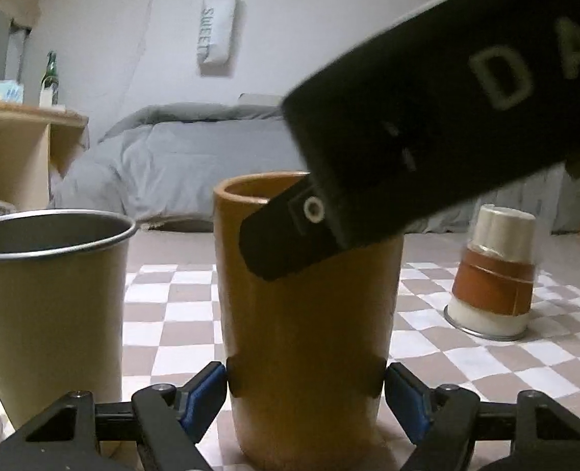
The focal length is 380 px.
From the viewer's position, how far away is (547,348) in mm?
259

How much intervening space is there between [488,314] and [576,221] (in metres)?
1.34

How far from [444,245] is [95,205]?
2.979 ft

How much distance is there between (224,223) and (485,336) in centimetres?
26.1

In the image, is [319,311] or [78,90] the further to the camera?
[78,90]

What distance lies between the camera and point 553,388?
0.666 ft

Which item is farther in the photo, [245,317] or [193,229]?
[193,229]

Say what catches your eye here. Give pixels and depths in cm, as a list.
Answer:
- upright olive metal cup [42,307]: 10.5 cm
- brown ceramic cup [307,317]: 11.2 cm
- checkered cloth [562,368]: 22.8 cm
- upside-down brown-and-white cup [493,276]: 27.9 cm

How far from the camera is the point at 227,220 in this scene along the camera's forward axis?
0.12 metres

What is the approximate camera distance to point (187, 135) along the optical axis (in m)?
1.06

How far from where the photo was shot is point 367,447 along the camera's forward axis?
0.15m

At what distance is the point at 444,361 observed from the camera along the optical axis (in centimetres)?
24.4

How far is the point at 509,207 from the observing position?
28.6 centimetres

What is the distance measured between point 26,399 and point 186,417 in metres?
0.07

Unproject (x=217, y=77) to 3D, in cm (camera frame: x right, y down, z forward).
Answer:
(-26.5, -58.0, 129.8)

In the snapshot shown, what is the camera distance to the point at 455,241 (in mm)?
1014

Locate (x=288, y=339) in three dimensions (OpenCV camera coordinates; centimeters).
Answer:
(0.0, 3.2, 11.5)
